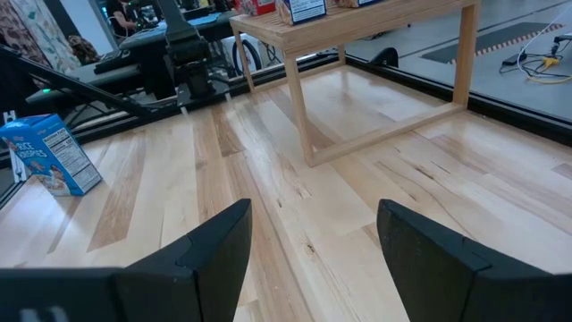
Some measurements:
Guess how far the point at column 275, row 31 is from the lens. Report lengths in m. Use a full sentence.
From the viewpoint of this photo, the point at column 275, row 31 is 0.32 m away.
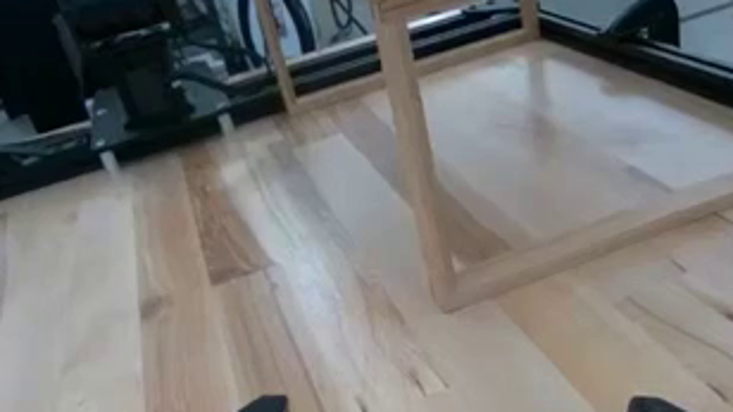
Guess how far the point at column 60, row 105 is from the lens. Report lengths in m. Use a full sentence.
From the viewpoint of this photo, the point at column 60, row 105 is 1.10 m away.
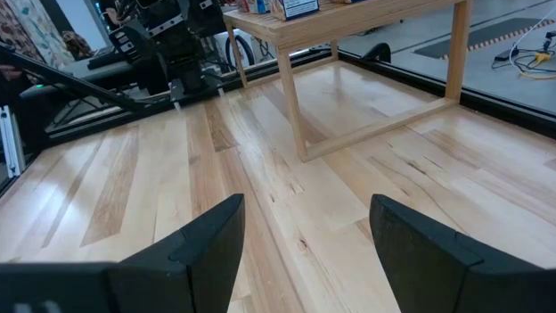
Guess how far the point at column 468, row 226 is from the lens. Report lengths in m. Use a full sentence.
From the viewpoint of this photo, the point at column 468, row 226 is 0.25 m away.
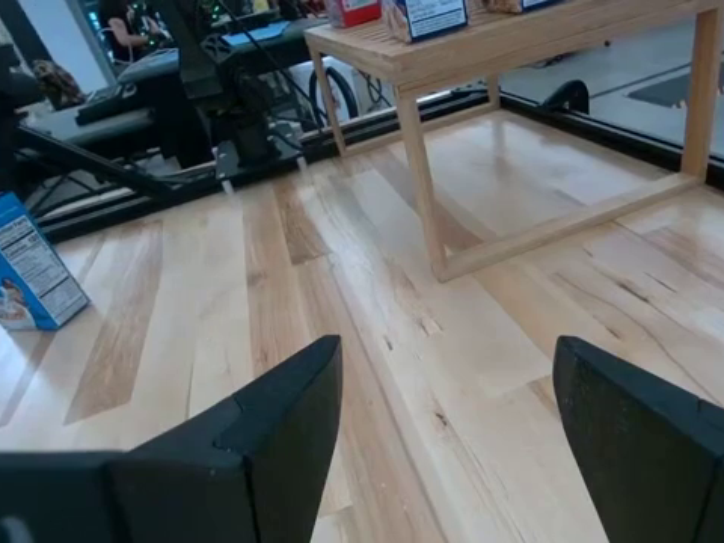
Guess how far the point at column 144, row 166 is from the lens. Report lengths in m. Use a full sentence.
From the viewpoint of this photo, the point at column 144, row 166 is 1.11 m away.
